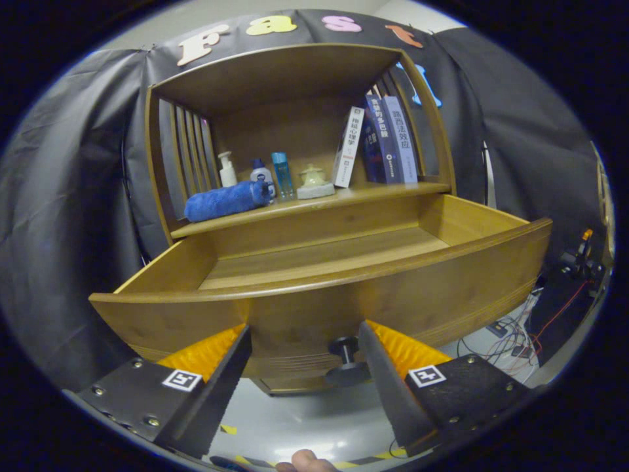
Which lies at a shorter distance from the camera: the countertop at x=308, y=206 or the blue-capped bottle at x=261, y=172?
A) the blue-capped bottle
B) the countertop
B) the countertop
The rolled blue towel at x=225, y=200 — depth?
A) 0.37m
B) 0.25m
A) 0.37m
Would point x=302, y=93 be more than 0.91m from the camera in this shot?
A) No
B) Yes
A) No
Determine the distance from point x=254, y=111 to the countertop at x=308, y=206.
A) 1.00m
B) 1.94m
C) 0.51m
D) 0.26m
C) 0.51m
